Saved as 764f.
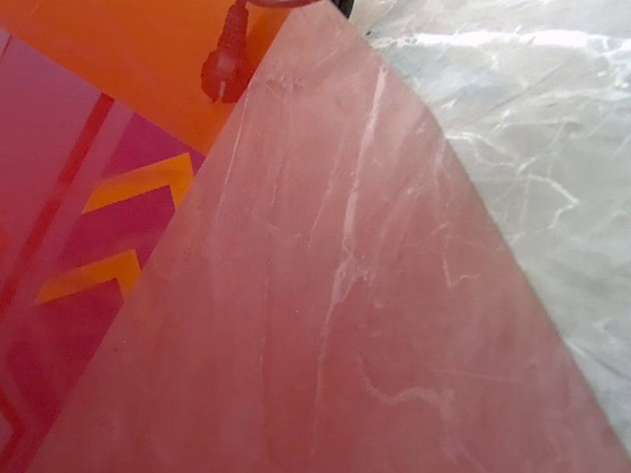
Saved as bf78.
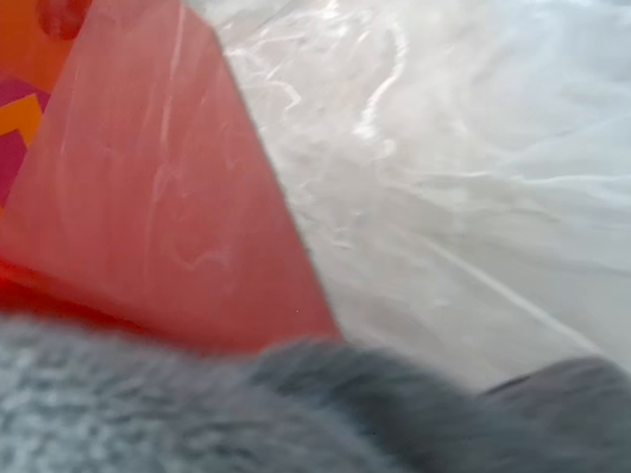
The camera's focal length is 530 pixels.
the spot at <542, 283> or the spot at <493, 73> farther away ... the spot at <493, 73>
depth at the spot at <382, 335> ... 14.4 cm
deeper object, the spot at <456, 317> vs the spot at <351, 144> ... the spot at <351, 144>
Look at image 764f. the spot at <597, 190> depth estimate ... 15.7 cm
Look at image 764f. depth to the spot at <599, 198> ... 15.5 cm
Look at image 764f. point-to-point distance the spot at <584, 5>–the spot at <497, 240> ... 8.7 cm
